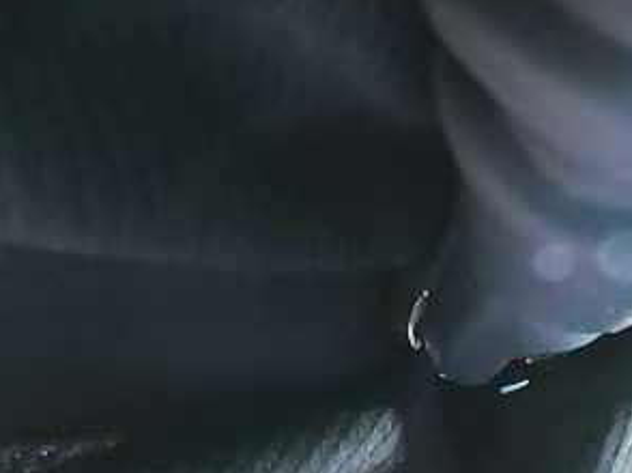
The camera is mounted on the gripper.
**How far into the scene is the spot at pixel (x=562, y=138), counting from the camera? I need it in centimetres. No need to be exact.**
7

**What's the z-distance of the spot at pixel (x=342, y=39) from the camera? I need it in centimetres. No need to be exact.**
8

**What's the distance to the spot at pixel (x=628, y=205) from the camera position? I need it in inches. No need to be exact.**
3

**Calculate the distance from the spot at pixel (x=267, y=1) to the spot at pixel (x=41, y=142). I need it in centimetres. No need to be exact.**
3

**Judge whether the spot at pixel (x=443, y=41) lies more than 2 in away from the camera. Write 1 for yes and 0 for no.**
1

